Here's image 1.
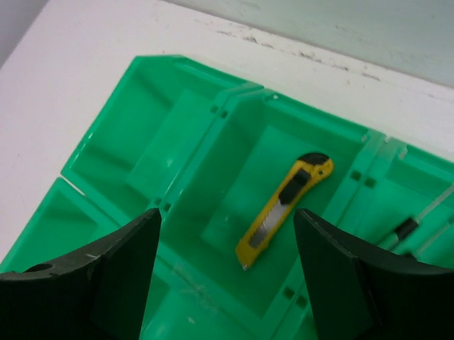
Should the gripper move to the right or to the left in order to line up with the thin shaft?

Right.

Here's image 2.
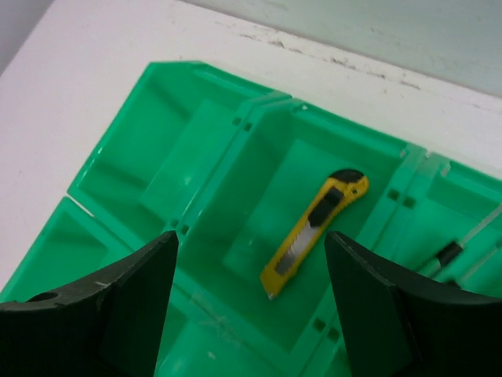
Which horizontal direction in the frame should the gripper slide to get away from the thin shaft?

Left.

